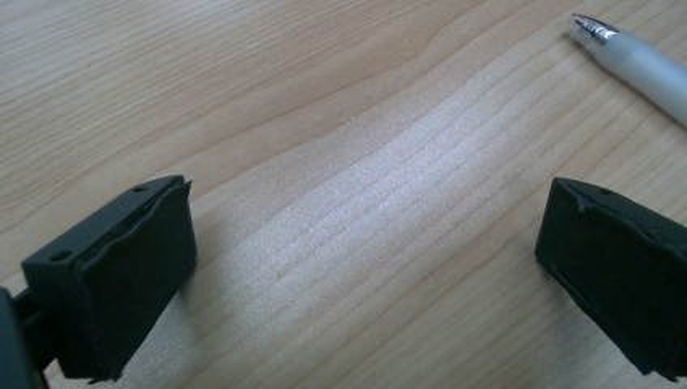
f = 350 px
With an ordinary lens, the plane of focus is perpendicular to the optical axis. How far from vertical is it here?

68°.

